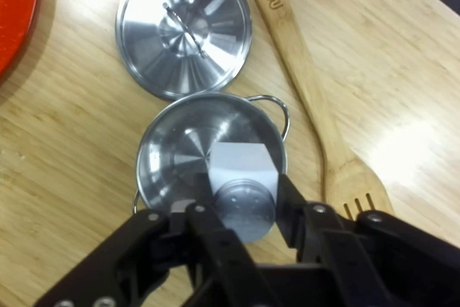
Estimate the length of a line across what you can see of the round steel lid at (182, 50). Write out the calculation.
Physical size ~ 11.7 cm
Endpoints: (119, 50), (248, 50)
Size in pixels = 248 - 119 = 129 px
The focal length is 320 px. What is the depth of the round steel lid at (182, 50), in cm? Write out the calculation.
Depth = focal length * physical size / size in pixels = 320 * 11.7 / 129 = 29.0 cm
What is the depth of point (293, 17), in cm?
27.9
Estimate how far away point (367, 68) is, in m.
0.298
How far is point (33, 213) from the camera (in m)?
0.313
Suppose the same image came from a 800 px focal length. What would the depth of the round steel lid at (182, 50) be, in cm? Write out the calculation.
Depth = focal length * physical size / size in pixels = 800 * 11.7 / 129 = 72.6 cm
